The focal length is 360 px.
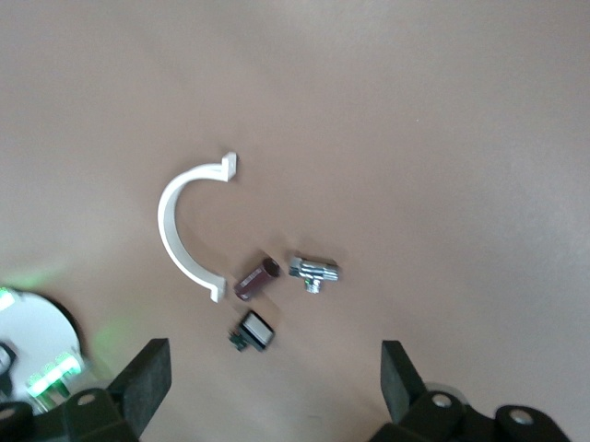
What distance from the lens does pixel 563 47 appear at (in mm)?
302

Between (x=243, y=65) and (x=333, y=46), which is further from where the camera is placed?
(x=243, y=65)

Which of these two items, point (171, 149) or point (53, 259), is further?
point (53, 259)

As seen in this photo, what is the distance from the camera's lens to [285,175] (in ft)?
1.351

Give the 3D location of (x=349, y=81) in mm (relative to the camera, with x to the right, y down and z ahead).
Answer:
(52, -144, 357)

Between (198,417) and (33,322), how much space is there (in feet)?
1.036

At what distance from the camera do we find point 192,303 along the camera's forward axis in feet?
1.720

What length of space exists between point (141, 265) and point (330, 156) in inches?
12.86

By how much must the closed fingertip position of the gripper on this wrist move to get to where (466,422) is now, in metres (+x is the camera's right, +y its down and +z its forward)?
(0.058, -0.006, -0.064)

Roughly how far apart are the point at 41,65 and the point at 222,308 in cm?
39.2

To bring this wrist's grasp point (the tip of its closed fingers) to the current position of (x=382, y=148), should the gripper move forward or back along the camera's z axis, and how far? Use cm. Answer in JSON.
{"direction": "forward", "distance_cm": 20.8}

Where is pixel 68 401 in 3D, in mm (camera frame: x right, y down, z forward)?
(-66, 51, 101)

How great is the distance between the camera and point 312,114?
0.378 metres

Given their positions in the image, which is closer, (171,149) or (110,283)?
(171,149)

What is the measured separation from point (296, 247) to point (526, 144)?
10.43 inches

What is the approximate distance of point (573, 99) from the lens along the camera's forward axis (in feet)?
1.028

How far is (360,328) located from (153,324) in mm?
327

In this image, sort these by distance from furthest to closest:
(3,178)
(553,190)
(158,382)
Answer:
(3,178) → (553,190) → (158,382)

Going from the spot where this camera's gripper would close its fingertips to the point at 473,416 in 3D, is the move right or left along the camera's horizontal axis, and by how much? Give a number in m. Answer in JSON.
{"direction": "right", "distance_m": 0.062}

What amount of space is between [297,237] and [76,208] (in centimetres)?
33.2

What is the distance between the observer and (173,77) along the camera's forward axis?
0.404 metres

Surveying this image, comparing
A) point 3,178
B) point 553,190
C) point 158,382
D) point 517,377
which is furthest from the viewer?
point 3,178

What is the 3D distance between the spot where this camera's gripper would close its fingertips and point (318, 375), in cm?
38.0

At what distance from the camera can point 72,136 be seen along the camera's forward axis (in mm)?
471

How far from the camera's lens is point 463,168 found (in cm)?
35.8

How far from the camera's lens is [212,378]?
0.573 meters

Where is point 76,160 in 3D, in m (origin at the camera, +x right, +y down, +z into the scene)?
(-0.302, -0.088, 0.484)
